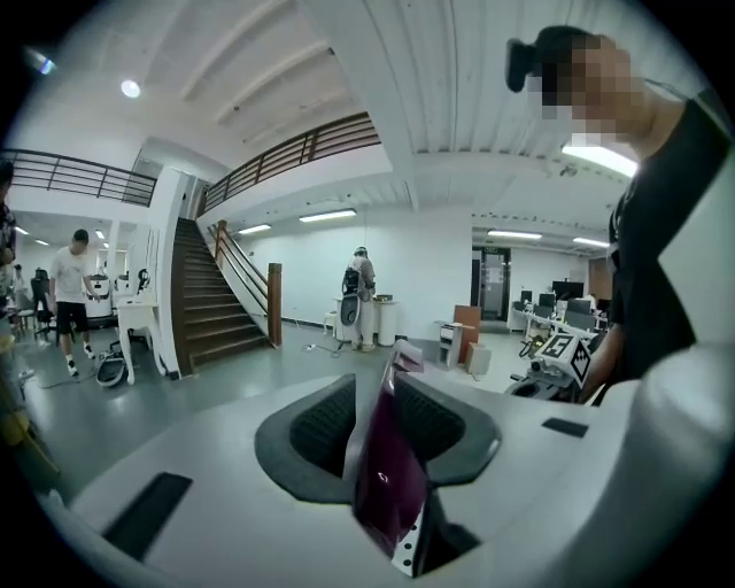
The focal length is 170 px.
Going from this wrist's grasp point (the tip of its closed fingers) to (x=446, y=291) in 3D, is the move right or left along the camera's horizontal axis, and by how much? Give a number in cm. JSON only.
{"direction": "right", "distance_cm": 129.3}

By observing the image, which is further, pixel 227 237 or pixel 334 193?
pixel 227 237

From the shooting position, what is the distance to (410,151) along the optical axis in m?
1.54

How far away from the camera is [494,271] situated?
178.15 inches

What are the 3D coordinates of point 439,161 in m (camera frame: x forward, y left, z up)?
(1.656, -0.776, 1.514)

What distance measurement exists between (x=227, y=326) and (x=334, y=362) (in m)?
1.76

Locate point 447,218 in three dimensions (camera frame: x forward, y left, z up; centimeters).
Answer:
(286.2, -135.9, 132.3)

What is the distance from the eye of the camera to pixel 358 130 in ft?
6.93

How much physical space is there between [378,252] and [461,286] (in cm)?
163.9

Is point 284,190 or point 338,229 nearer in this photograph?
point 284,190

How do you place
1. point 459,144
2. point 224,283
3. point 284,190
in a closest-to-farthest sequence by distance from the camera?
1. point 459,144
2. point 284,190
3. point 224,283

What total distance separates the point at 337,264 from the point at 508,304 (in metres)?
4.90

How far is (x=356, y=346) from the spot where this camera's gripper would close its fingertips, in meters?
2.63

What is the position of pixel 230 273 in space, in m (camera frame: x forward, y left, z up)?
(3.045, 2.993, 0.374)

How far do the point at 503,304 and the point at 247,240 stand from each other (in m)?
7.91

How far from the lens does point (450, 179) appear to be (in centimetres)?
215.8

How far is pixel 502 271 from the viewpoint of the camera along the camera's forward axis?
14.587 feet

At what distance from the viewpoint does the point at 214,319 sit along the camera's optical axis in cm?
197.2

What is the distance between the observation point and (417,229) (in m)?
3.02

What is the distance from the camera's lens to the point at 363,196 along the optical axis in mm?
2943

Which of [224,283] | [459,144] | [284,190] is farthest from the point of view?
[224,283]

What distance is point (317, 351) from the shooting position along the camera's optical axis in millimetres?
2437

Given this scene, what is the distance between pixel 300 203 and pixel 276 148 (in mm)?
1351

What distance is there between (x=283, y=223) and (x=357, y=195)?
2289 mm

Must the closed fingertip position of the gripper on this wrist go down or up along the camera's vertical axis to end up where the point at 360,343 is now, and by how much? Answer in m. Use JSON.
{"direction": "down", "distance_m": 0.757}

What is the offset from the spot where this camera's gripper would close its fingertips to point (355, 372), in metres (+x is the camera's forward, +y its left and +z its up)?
(1.840, 0.209, -0.917)

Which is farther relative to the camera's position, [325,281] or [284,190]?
[325,281]
